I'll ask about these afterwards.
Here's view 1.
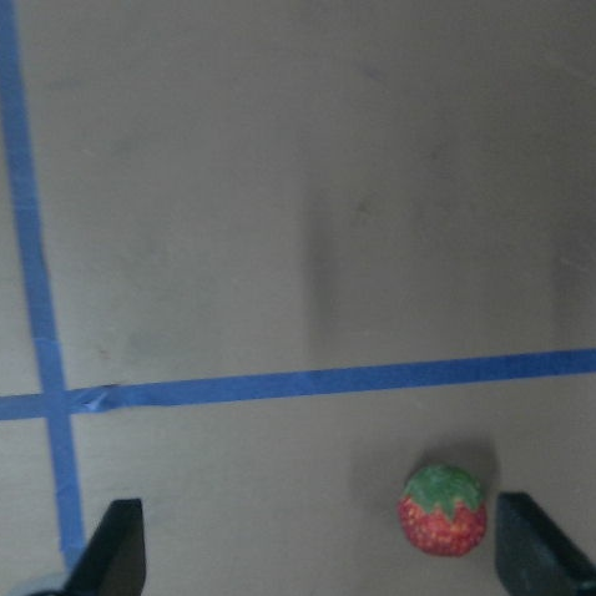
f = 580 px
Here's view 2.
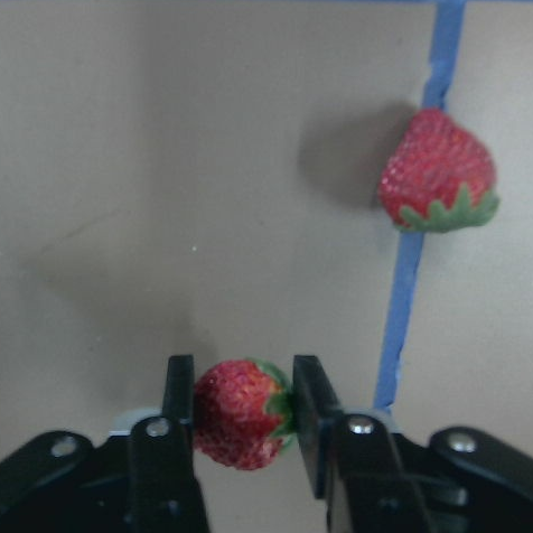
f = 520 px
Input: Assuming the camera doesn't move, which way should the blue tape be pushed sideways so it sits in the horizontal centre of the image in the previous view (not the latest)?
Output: right
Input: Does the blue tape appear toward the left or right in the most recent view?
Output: right
